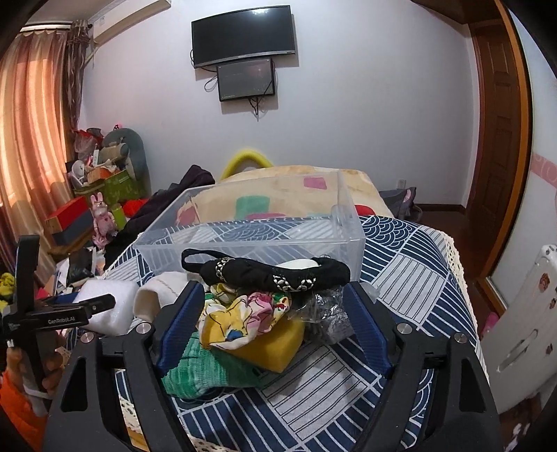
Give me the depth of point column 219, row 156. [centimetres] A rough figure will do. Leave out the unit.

156

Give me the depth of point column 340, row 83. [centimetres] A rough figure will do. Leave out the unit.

121

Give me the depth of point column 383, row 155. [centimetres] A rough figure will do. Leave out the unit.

146

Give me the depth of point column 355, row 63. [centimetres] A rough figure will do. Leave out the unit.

111

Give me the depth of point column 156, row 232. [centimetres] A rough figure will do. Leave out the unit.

26

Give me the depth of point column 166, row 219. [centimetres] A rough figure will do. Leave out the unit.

29

